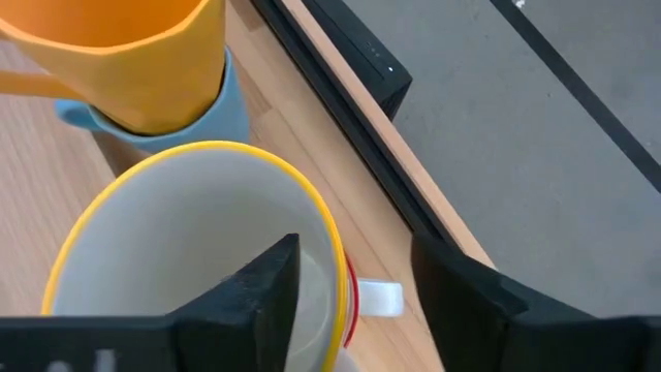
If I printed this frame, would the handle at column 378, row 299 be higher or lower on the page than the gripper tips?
lower
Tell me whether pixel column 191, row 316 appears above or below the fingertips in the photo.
below
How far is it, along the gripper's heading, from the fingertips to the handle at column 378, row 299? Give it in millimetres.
approximately 41 mm
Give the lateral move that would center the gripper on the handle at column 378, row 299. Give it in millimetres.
15 mm right
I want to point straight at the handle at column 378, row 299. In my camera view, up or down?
down
